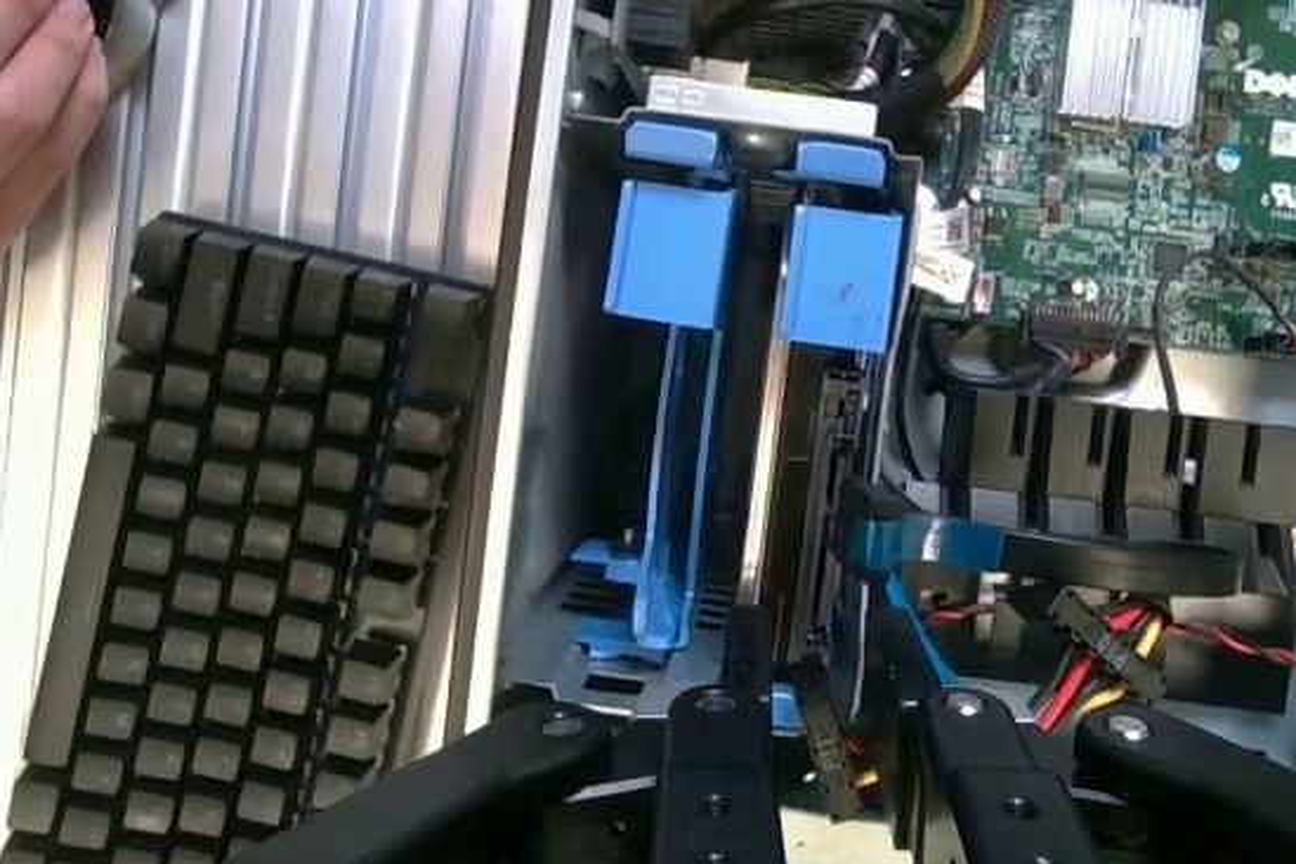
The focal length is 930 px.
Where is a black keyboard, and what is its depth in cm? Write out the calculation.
Location: (291, 388)
Edge pixels: (69, 555), (419, 634)
Apparent size = sqrt((419 - 69)^2 + (634 - 555)^2) = 359 px
Physical size: about 12.0 cm
Depth = focal length * physical size / apparent size = 930 * 12.0 / 359 = 31.1 cm
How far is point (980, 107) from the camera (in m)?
0.27
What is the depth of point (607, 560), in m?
0.21
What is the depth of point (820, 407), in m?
0.18
